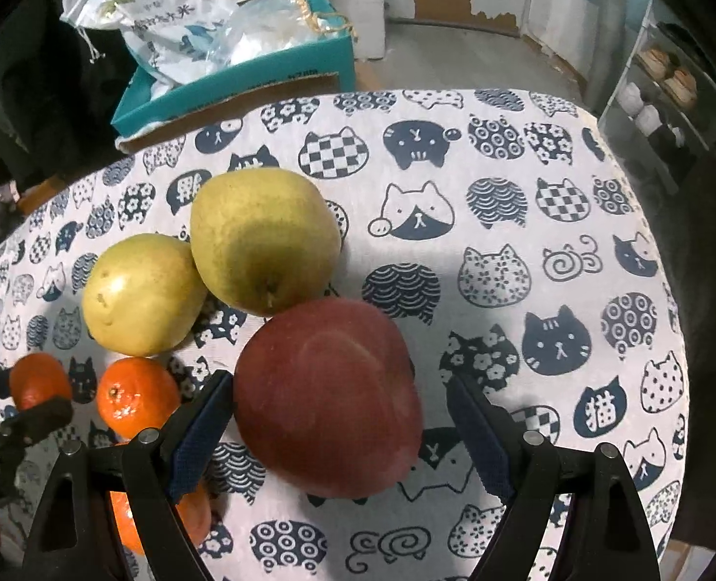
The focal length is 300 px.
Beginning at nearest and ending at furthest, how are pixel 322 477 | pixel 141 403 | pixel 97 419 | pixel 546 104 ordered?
1. pixel 322 477
2. pixel 141 403
3. pixel 97 419
4. pixel 546 104

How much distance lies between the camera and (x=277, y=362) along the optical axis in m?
0.085

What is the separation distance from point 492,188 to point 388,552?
0.683ft

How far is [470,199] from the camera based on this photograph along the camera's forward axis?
16.2 cm

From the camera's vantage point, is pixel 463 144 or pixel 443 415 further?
pixel 463 144

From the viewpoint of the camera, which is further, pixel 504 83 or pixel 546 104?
pixel 504 83

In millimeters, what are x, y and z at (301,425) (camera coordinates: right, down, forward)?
(-15, 38, 77)

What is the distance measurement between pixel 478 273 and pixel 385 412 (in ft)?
0.336

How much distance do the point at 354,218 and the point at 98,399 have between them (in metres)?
0.174

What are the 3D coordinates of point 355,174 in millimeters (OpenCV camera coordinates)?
(-1, -68, 165)

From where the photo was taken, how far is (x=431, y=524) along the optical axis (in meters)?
0.109

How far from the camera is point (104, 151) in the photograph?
0.488 metres

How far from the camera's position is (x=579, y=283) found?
13.4 centimetres

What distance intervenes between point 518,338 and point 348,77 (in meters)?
0.376

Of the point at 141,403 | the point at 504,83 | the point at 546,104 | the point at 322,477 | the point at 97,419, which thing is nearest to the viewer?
the point at 322,477

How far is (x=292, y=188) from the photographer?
0.108 metres

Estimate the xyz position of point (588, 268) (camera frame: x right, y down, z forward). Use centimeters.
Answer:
(13.2, -1.3, 13.4)

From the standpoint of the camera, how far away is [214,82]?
0.900 ft

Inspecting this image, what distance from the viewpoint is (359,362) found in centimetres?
8.0

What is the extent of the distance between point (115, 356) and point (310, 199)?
6.58 inches

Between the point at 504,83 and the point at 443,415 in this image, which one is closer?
the point at 443,415

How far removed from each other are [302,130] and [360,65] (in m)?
0.940

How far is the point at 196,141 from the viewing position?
175mm
